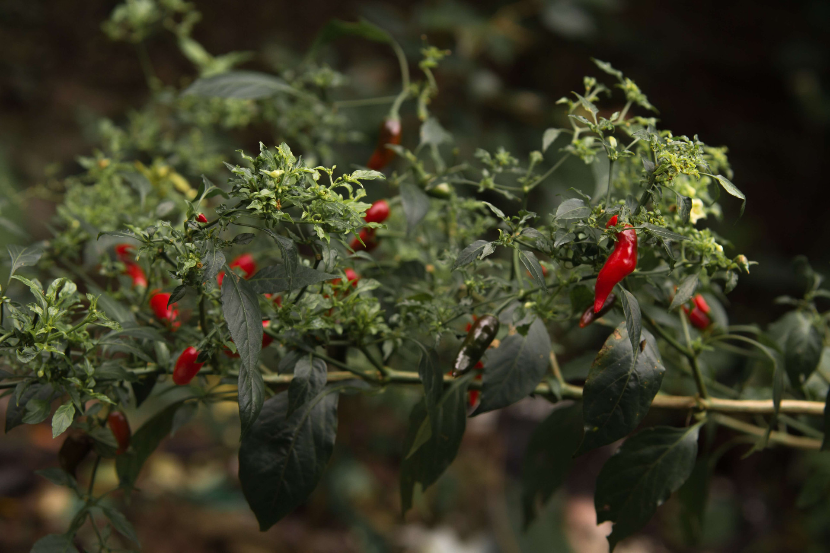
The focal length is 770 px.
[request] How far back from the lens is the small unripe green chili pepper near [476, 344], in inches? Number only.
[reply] 12.1
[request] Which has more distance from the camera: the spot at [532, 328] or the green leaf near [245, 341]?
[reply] spot at [532, 328]
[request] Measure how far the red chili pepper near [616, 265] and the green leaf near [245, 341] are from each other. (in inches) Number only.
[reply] 5.3
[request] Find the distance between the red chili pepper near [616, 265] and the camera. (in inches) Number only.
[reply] 11.0
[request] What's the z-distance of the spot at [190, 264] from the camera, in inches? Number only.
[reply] 10.2
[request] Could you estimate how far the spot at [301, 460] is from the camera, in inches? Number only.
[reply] 12.3
